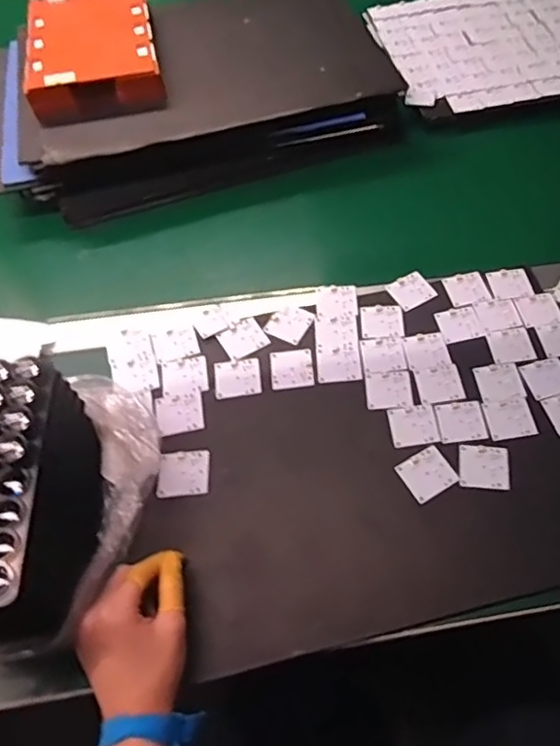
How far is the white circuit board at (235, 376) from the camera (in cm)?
64.8
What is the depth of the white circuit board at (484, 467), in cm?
59.4
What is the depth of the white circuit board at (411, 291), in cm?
71.9
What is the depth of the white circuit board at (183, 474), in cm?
58.7
